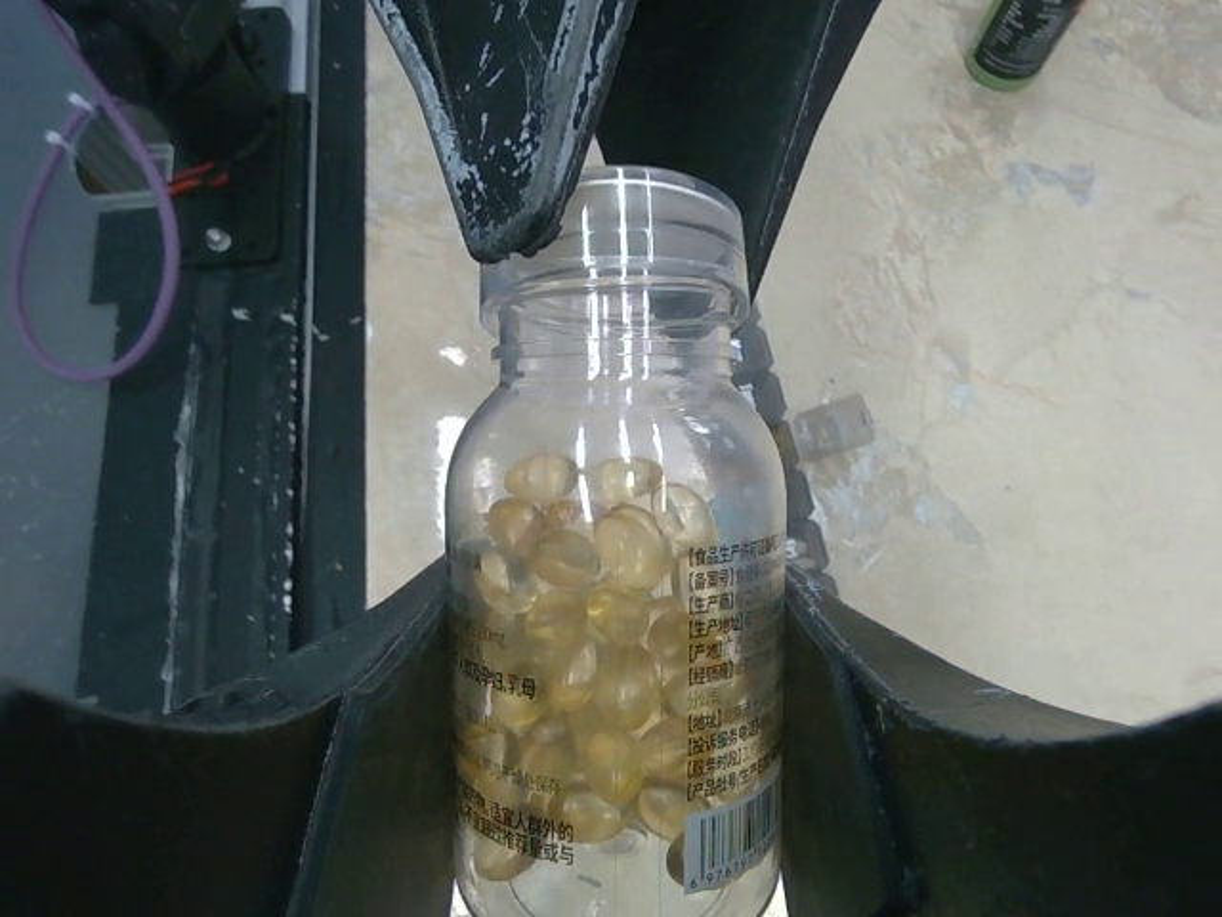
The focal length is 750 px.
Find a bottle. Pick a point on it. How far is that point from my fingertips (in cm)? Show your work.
Where the fingertips would meet: pixel (619, 560), depth ≈ 14.9 cm
Bottle: pixel (617, 482), depth ≈ 9.4 cm
Forward = object depth - fingertip depth = 9.4 - 14.9 = -5.5 cm
Right of the fingertips ≈ 0.0 cm
Down from the fingertips ≈ -1.6 cm
Distance = sqrt(forward^2 + right^2 + down^2) = sqrt((-5.5)^2 + 0.0^2 + (-1.6)^2) = 5.7 cm
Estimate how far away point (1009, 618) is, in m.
0.40
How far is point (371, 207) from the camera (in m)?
0.48
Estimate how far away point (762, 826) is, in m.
0.10
